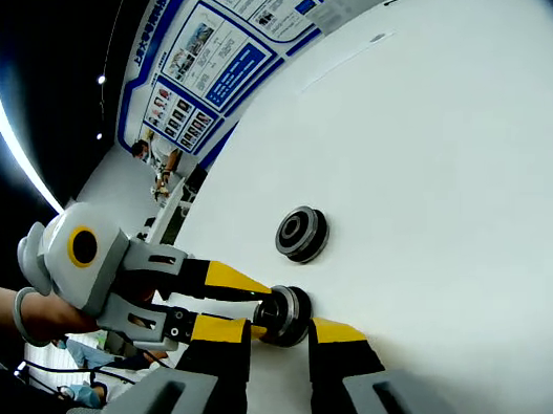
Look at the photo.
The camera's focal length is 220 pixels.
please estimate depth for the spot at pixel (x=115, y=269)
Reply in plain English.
The distance between the lens and the spot at pixel (x=115, y=269) is 13.7 cm.

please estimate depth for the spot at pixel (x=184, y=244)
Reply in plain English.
The distance between the lens and the spot at pixel (x=184, y=244) is 50.4 cm.

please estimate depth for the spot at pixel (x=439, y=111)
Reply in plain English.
The distance between the lens and the spot at pixel (x=439, y=111) is 13.0 cm.

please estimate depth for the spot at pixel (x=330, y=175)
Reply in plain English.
The distance between the lens and the spot at pixel (x=330, y=175) is 20.0 cm.

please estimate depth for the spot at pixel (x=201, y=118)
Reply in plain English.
The distance between the lens and the spot at pixel (x=201, y=118) is 277.8 cm.

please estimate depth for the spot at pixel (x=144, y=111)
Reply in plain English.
The distance between the lens and the spot at pixel (x=144, y=111) is 281.7 cm.

